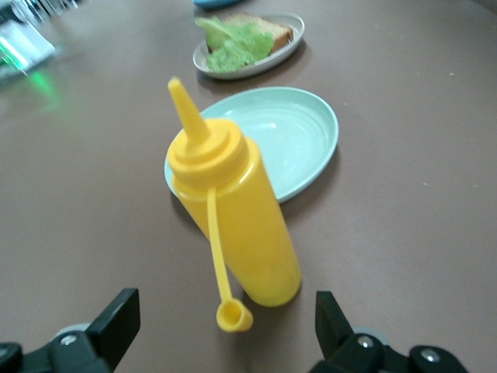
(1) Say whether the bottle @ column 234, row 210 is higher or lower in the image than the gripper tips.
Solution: Higher
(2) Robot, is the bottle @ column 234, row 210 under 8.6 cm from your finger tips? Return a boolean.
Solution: True
